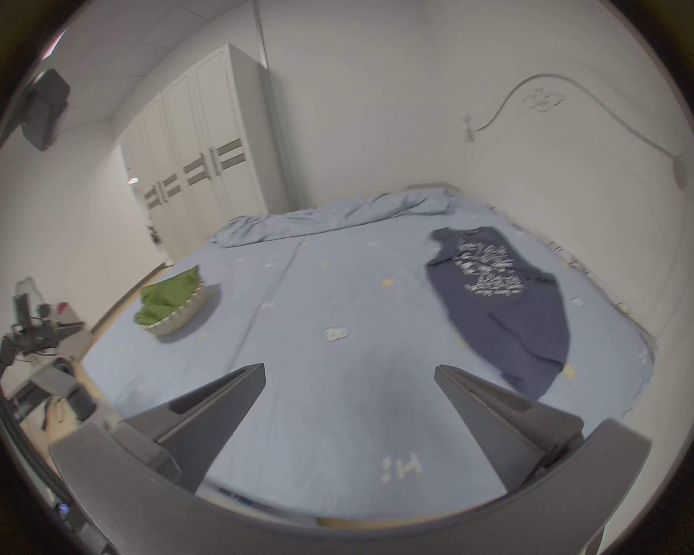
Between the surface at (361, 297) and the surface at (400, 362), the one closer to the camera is the surface at (400, 362).
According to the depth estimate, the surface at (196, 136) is 1052 mm from the camera.
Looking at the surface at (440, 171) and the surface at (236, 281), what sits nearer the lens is the surface at (236, 281).
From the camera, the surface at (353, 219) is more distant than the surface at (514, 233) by 302 mm.
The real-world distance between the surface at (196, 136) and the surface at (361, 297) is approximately 1878 mm.
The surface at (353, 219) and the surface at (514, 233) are 723 mm apart.
